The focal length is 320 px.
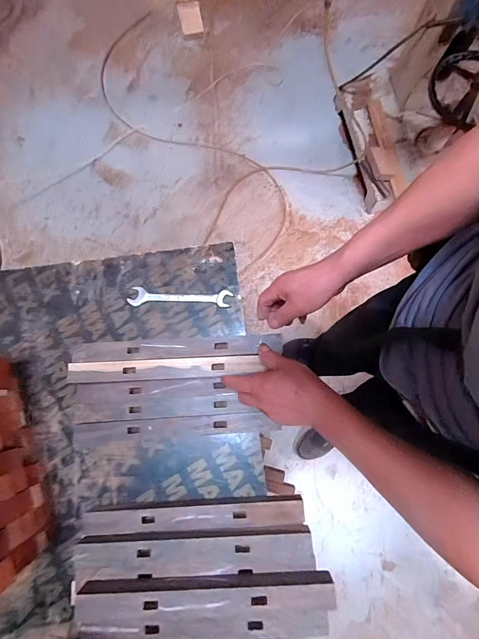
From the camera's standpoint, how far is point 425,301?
37.4cm

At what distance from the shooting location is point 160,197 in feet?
4.667

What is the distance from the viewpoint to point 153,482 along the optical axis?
510mm

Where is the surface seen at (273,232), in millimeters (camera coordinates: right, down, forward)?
(148, -376, 1366)

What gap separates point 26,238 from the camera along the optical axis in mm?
1357

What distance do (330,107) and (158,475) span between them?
160.5cm

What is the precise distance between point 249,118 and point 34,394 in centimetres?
145.9

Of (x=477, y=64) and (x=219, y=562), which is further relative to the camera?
(x=477, y=64)

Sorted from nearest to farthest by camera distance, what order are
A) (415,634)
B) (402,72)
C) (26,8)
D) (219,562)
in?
(219,562) < (415,634) < (402,72) < (26,8)

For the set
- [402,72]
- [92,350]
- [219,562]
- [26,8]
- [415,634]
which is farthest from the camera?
[26,8]

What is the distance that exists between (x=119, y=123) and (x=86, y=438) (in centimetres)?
148.9

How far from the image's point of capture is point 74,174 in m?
1.387

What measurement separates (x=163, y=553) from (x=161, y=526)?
4.0cm

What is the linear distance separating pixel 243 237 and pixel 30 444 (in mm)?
1075

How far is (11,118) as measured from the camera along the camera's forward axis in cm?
148.6

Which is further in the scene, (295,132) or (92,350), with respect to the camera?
(295,132)

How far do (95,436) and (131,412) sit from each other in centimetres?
6.7

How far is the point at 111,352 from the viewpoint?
49.3 centimetres

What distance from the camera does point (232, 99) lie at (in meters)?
1.494

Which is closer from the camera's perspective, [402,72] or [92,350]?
[92,350]

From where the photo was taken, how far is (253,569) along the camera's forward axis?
427mm

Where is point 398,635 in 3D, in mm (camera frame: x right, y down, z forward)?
(529, 1051, 1055)

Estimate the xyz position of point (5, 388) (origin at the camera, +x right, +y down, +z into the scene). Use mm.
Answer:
(-356, 105, 483)
